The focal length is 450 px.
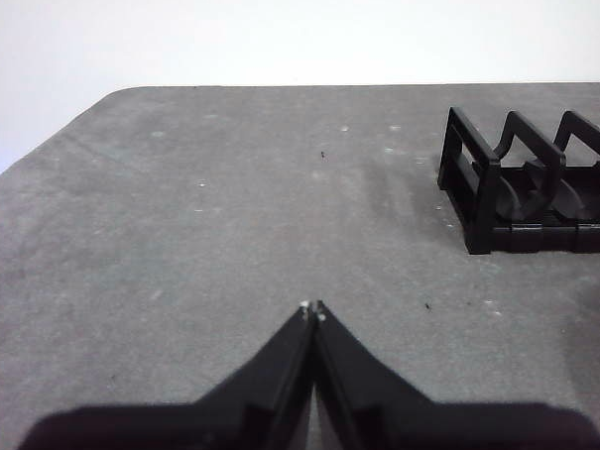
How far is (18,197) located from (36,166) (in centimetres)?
7.4

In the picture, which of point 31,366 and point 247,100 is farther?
point 247,100

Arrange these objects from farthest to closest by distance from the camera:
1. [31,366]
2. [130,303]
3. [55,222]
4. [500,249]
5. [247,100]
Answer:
[247,100] → [55,222] → [500,249] → [130,303] → [31,366]

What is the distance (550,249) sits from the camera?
1.156ft

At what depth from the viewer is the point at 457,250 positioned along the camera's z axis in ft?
1.170

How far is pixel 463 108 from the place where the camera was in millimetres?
641

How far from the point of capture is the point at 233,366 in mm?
265

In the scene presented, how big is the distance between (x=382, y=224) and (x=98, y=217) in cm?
25.1

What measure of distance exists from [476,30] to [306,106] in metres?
0.304

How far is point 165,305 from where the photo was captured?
309 mm

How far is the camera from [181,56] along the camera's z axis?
737 mm

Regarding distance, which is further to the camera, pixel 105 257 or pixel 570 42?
pixel 570 42

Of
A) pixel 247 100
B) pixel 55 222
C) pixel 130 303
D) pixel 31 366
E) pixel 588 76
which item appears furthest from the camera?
pixel 588 76

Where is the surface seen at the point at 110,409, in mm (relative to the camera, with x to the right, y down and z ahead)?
(-24, 23, 58)

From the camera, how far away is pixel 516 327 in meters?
0.285

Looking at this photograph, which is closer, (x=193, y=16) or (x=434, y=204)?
(x=434, y=204)

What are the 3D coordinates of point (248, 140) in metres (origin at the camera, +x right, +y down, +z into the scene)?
(-0.063, -0.105, 0.558)

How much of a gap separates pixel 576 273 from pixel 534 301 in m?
0.054

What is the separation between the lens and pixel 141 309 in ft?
1.006

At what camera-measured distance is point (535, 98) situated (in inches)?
26.36

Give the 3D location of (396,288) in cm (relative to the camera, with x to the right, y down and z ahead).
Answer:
(6.9, 4.6, 32.0)

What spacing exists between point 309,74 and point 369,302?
54.0 cm

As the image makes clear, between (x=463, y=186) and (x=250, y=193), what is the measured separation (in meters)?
0.197
